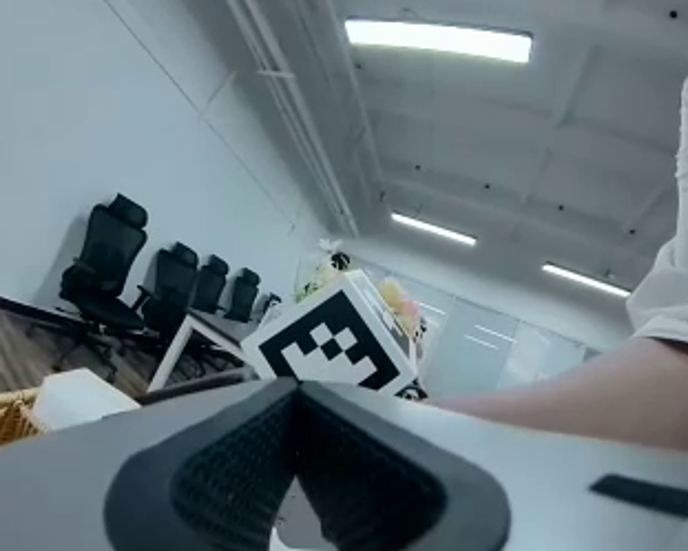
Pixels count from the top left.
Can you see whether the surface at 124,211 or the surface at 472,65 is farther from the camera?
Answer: The surface at 472,65.
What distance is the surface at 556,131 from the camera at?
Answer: Approximately 3.09 metres.
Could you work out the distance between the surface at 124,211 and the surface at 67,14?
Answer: Approximately 1.40 metres.
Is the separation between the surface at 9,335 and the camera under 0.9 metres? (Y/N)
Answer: N.
